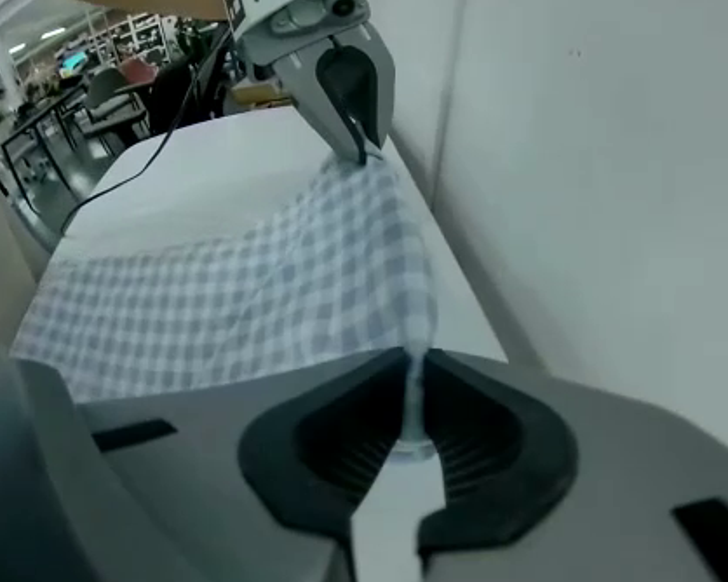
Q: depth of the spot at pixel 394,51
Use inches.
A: 13.1 in or so.
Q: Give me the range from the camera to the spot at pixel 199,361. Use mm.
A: Roughly 219 mm from the viewpoint.
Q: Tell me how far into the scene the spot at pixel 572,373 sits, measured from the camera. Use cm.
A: 24.9 cm.
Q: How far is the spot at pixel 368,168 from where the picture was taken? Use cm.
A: 19.5 cm, roughly.
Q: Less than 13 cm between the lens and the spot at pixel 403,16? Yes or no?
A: no
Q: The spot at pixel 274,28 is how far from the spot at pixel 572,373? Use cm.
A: It's about 42.8 cm.
